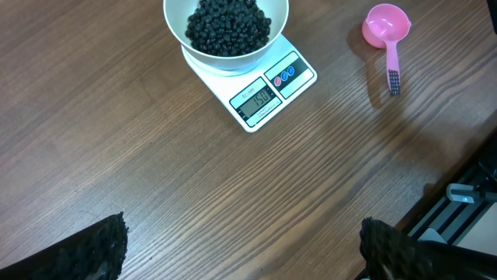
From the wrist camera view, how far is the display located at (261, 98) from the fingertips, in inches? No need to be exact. Looks like 13 in.
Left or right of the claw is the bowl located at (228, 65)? Left for the bowl located at (228, 65).
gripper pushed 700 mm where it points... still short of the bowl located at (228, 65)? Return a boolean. false
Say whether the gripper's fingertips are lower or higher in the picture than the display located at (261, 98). In the picture, the gripper's fingertips appear lower than the display located at (261, 98).
